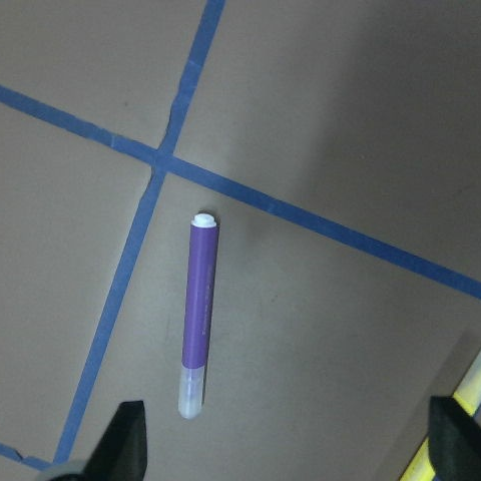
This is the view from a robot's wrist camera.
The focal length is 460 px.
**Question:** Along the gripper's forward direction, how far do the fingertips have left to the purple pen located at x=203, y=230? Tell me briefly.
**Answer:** Close to 12.1 centimetres.

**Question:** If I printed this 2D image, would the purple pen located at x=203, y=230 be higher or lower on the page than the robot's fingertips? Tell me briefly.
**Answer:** In the 2D image, the purple pen located at x=203, y=230 appears higher than the robot's fingertips.

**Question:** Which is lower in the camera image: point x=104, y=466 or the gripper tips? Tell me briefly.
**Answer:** Point x=104, y=466 is lower in the camera image.

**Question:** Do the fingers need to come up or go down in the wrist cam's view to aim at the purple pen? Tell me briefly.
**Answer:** Move the hand up.

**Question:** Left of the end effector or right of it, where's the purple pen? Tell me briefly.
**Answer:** I'm going with left.

